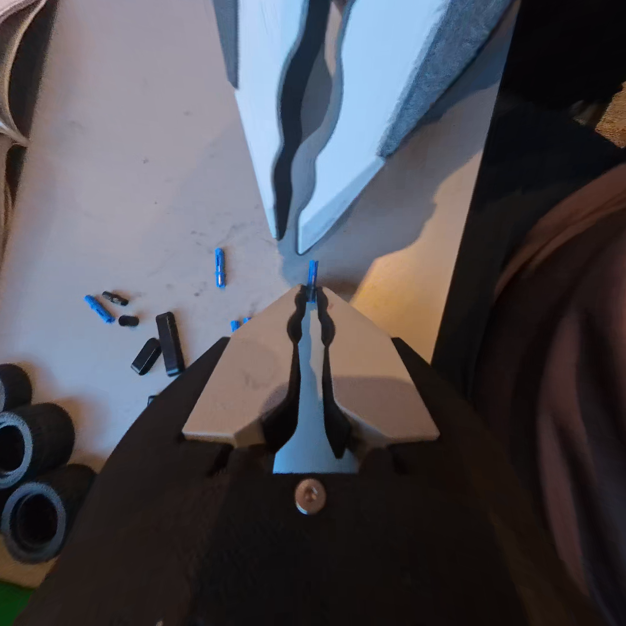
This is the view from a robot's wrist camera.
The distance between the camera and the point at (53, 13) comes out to 0.207 meters.
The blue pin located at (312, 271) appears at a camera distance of 0.149 meters.
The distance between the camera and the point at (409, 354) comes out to 0.088 meters.
